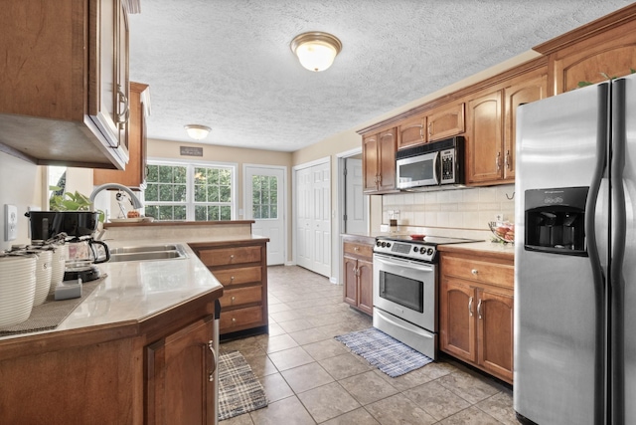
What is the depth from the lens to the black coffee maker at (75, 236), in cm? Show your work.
Edge pixels: (25, 213), (98, 277)
Physical span across the line of sight ≈ 36.9 cm
Span in the image = √((98 − 25)² + (277 − 213)²) = 97 px
Focal length ≈ 320 px
Depth = focal length × physical span / span in the image = 320 × 36.9 / 97 = 121.7 cm
